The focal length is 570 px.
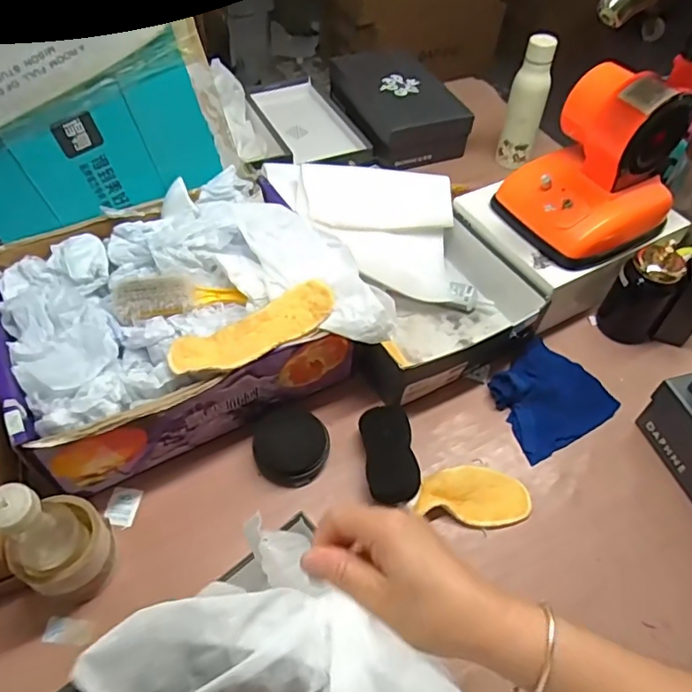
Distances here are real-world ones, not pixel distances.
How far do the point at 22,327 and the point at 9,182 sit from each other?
0.176 metres

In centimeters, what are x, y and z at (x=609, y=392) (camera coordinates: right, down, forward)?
(37.6, 6.6, 81.1)

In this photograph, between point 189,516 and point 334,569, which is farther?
point 189,516

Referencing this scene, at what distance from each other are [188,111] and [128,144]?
87 millimetres

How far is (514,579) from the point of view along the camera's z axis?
65.0 centimetres

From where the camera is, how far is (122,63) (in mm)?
644

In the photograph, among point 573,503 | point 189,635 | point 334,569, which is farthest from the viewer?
point 573,503

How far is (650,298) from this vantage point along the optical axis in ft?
2.718

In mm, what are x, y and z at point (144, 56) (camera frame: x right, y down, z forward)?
(-233, -335, 657)

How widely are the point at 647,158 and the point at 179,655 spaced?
788 mm

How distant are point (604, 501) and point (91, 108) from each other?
30.37 inches

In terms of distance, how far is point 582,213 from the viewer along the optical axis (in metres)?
0.772

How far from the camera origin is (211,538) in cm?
66.4

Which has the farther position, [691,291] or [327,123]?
[327,123]

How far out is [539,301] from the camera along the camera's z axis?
2.610ft

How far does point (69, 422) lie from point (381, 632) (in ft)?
1.345

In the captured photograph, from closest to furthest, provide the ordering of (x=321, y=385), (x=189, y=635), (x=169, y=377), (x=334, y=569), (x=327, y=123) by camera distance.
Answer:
(x=189, y=635)
(x=334, y=569)
(x=169, y=377)
(x=321, y=385)
(x=327, y=123)

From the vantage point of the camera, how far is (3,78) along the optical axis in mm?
584

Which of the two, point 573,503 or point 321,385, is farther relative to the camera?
point 321,385

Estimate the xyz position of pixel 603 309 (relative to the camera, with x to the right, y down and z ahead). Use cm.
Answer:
(39.7, -5.7, 87.8)

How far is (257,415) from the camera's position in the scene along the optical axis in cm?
70.8

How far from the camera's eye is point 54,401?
23.70 inches

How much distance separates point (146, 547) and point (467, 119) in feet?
2.979
